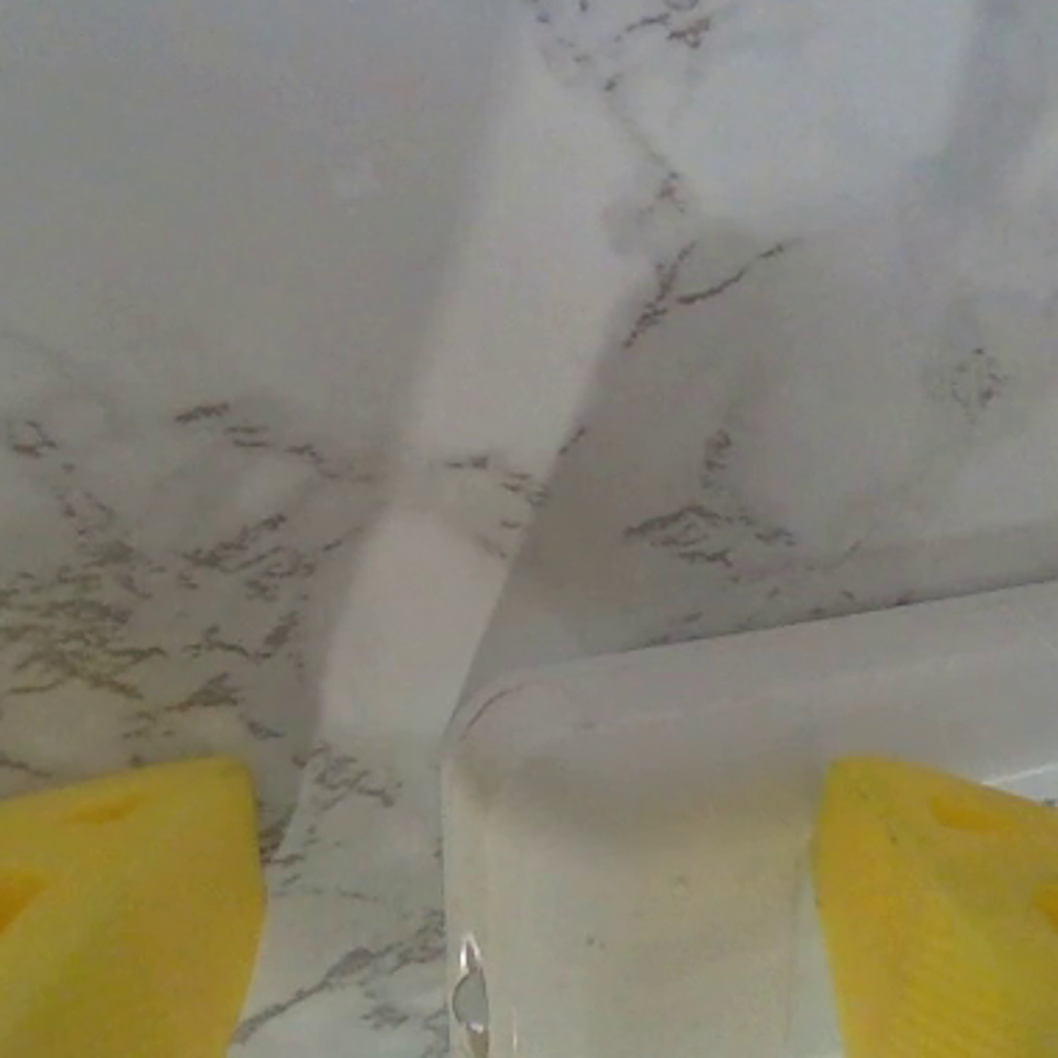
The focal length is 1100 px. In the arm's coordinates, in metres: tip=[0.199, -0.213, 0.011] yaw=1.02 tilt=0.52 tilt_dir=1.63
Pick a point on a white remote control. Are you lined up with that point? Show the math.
White remote control: at (752, 780)
Spot straight below the gripper: (535, 807)
Error right in the image ≈ 0.015 m
Error up in the image ≈ 0.004 m
Image right, in the arm's axes = (cos(yaw), sin(yaw)) = (cos(1.02), sin(1.02)) = (0.523, 0.852)
Image up, in the arm's axes = (-sin(yaw), cos(yaw)) = (-0.852, 0.523)
Move = error right × image right + error up × image up = 0.015 × (0.523, 0.852) + 0.004 × (-0.852, 0.523) = (0.004, 0.015) m
New position = tip + move = (0.199, -0.213) + (0.004, 0.015) = (0.203, -0.198) m
Length of the move = √(0.004² + 0.015²) = 0.016 m
Lined up (within 0.02 m)? 0.016 < 0.02, so yes
